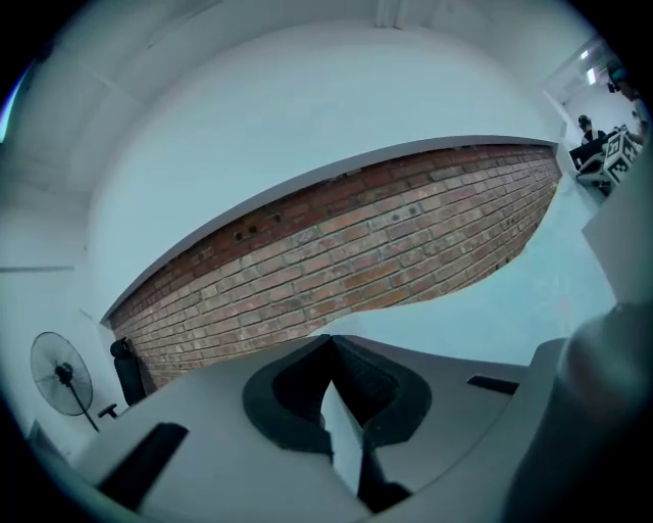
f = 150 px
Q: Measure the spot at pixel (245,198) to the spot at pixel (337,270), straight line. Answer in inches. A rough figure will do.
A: 16 inches
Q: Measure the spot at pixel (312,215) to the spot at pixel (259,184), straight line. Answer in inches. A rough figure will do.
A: 9 inches
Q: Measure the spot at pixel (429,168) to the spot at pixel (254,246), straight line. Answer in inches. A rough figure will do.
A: 33 inches
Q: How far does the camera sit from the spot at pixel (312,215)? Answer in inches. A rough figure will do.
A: 23 inches
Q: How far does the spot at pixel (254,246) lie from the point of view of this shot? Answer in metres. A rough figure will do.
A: 0.60 metres
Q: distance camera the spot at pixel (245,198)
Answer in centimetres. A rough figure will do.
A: 46 centimetres
